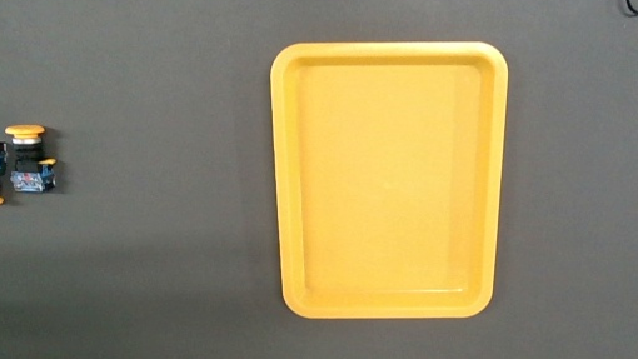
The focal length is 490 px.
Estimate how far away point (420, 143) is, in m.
0.58
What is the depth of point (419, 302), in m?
0.63
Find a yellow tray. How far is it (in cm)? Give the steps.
Pixel: (388, 128)
Edge pixels: (389, 43), (389, 317)
Size in the image = 317 − 43 = 274 px
Real size ≈ 33.3 cm
Distance = focal length × real size ÷ size in the image = 490 × 33.3 ÷ 274 = 59.6 cm
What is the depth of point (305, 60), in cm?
54.5
